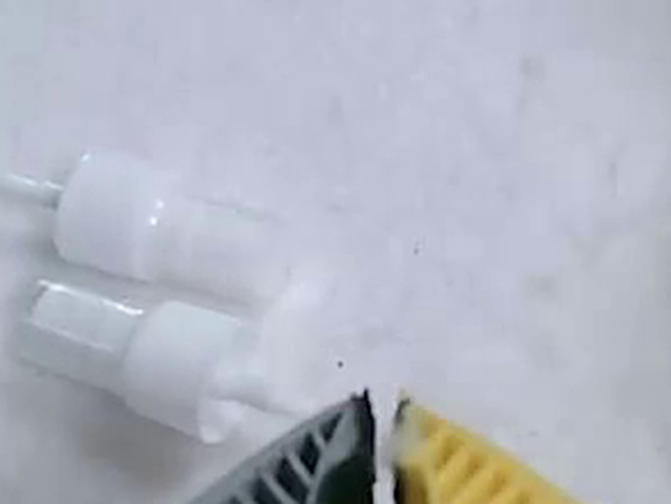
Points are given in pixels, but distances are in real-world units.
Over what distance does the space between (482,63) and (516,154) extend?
0.102 ft

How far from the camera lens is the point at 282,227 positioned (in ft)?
0.863

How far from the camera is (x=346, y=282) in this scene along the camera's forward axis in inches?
10.01

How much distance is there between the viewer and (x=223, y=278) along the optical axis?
0.251 m

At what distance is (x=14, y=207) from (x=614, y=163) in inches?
6.14

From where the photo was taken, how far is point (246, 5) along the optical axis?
303 millimetres

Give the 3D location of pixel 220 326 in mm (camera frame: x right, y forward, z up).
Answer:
(-25, 234, -17)

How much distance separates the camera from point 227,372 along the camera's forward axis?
228 millimetres

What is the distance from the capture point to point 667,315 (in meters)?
0.241

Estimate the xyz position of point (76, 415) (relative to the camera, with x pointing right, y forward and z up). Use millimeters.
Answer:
(-60, 249, -38)

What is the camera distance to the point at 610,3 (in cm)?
28.7

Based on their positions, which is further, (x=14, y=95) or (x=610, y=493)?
(x=14, y=95)

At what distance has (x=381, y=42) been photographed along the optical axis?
0.290 m

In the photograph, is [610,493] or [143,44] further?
[143,44]

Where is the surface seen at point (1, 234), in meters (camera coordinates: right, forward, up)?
(-0.085, 0.276, 0.004)

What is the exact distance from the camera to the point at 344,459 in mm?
126

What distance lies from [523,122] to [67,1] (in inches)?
5.43

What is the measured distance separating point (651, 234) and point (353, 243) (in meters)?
0.075

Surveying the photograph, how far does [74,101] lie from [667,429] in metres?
0.179

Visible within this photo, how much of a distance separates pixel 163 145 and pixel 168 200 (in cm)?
2.9
